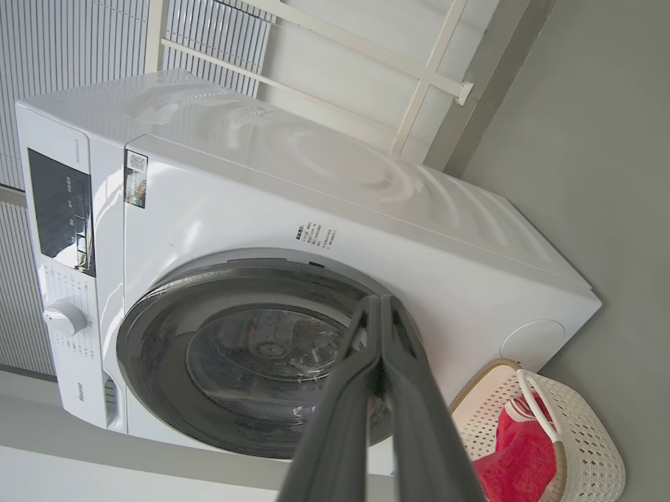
Looking at pixel (580, 74) and pixel (530, 93), what sits nearer the lens is pixel (580, 74).
Given pixel (449, 58) and pixel (238, 335), the farther one from the lens is pixel (449, 58).
From where the picture was taken, pixel (120, 42) is about 1356 mm away.
The distance between the lens and pixel (553, 189) is 732 mm.
The estimated depth of pixel (296, 195) from the camera is 445 mm.
The 3D distance between pixel (530, 93) and pixel (238, 335) comes to 1002 mm.
